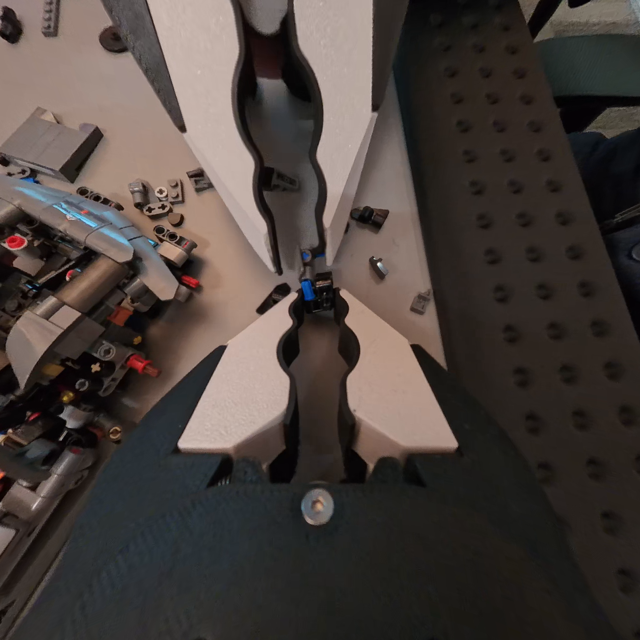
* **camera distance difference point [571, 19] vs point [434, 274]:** 107.1 cm
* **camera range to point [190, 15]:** 8.1 cm
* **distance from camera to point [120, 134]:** 17.8 cm
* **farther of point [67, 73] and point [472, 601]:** point [67, 73]
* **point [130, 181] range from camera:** 17.0 cm
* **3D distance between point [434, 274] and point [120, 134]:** 22.3 cm
